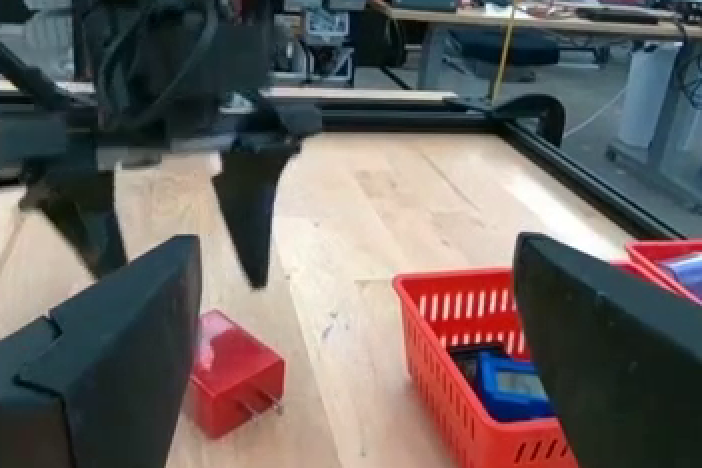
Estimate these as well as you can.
Prompt: How far is the red charger block at pixel (239, 367) beyond where the jaws currently end, along the gripper axis?
(A) 16 centimeters (B) 44 centimeters (C) 27 centimeters
Response: (A) 16 centimeters

Prompt: Is the red charger block at pixel (239, 367) sitting left or right of the fingertips?
(A) right (B) left
Response: (B) left

Prompt: on the wrist cam picture how far up or down is the red charger block at pixel (239, 367) from where the fingers aim
(A) up: 16 centimeters (B) down: 16 centimeters
Response: (B) down: 16 centimeters

